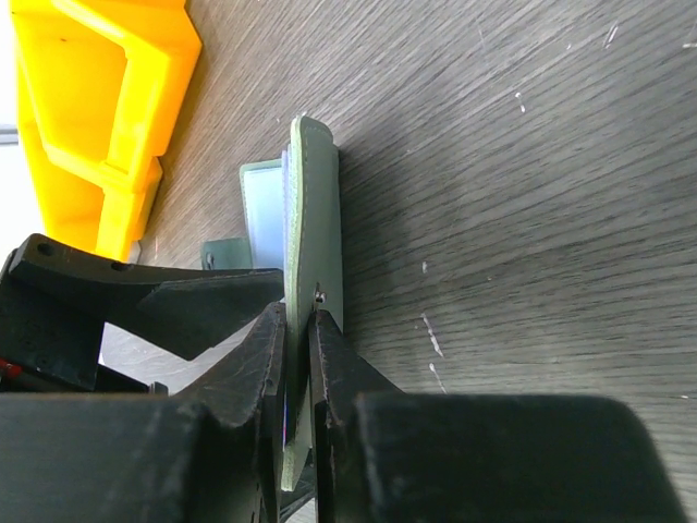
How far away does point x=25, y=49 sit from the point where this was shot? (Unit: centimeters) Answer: Point x=25, y=49 sits about 32.2 cm away.
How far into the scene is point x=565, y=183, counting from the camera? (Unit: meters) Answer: It's roughly 0.129 m from the lens.
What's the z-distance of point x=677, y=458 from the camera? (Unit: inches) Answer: 4.8 in.
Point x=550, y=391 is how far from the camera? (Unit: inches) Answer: Depth: 5.6 in.
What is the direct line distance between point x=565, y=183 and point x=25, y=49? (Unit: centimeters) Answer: It's about 37.5 cm.
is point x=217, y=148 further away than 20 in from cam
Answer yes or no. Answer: no
